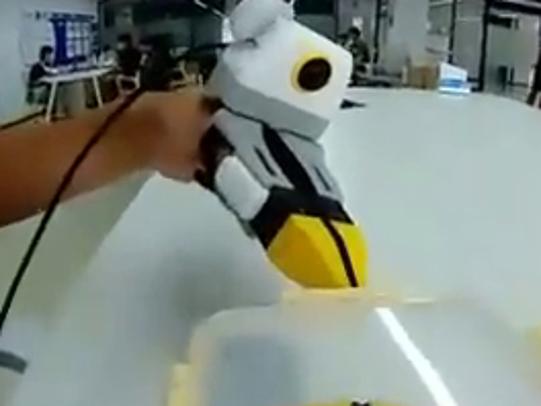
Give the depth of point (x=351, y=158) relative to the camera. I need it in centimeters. 69.5 cm.
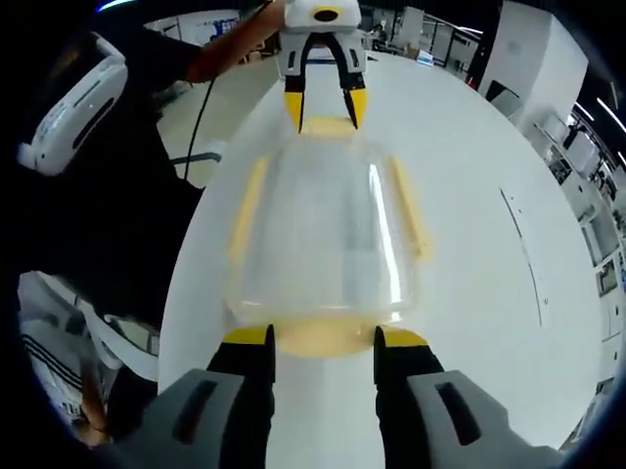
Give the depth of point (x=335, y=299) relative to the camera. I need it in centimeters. 21.1 cm.
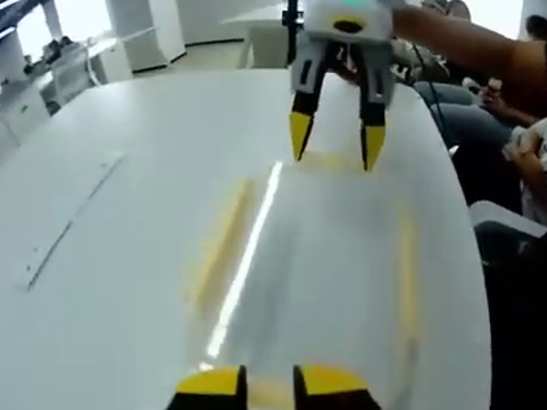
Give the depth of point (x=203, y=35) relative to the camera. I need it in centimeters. 399.9 cm.
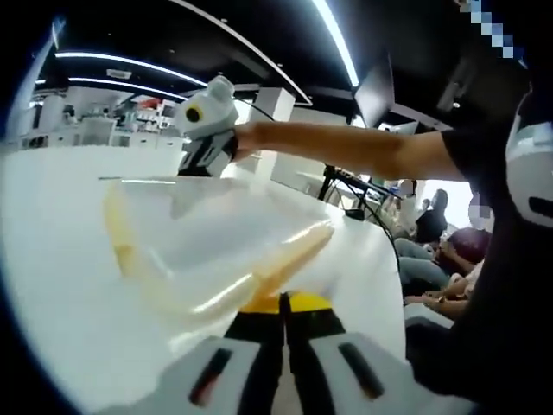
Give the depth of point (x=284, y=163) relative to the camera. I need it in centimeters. 496.7 cm.
